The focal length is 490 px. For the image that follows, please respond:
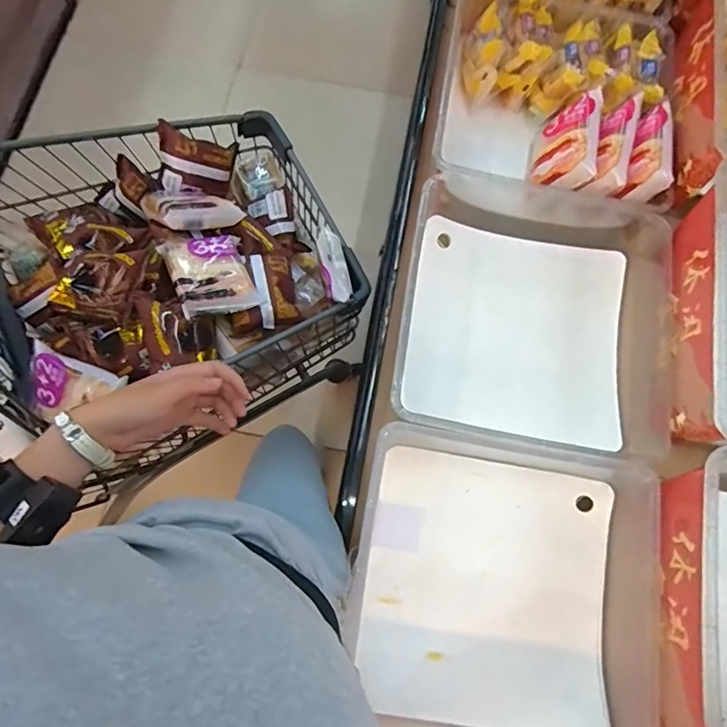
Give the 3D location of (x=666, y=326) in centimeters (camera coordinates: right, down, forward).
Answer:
(34.6, -4.2, 56.2)

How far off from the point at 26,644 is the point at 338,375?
1.078 metres

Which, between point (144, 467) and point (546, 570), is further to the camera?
point (144, 467)

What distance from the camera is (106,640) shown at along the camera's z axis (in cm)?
20.0

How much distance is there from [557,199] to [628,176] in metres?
0.083

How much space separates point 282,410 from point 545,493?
0.798 meters

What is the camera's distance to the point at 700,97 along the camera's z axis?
1.922 feet

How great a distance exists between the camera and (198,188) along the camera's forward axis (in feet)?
2.410

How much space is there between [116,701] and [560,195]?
2.186ft

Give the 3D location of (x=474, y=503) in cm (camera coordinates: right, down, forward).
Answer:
(12.9, 16.3, 56.9)

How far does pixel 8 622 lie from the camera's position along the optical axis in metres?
0.199

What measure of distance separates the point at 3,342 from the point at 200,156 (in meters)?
0.372

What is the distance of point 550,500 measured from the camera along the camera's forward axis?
56.8 cm

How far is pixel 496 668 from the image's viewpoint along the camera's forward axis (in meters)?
0.511

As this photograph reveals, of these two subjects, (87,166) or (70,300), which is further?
(87,166)

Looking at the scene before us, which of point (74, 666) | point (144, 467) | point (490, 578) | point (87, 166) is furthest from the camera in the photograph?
point (144, 467)

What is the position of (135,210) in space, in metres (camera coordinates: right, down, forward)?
(-0.359, -0.240, 0.770)

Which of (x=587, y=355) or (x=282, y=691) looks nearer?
(x=282, y=691)

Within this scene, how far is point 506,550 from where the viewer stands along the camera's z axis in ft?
1.816

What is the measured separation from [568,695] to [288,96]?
1.696 m

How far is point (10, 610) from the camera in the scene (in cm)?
20.3

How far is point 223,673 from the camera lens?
0.191 metres

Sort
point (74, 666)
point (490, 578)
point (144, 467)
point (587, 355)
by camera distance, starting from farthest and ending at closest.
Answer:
1. point (144, 467)
2. point (587, 355)
3. point (490, 578)
4. point (74, 666)
